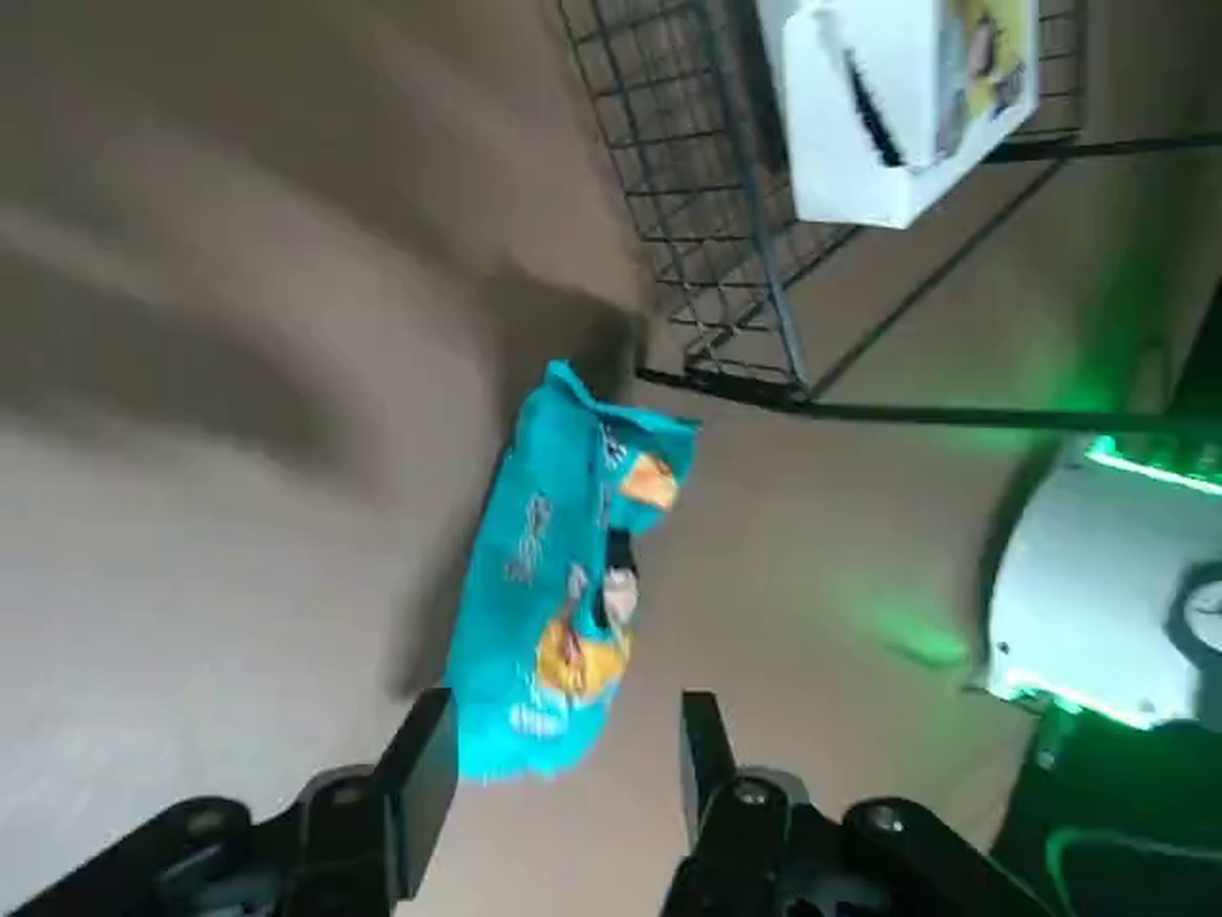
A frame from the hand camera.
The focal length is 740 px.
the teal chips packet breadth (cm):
4.9
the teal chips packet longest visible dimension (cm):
10.7
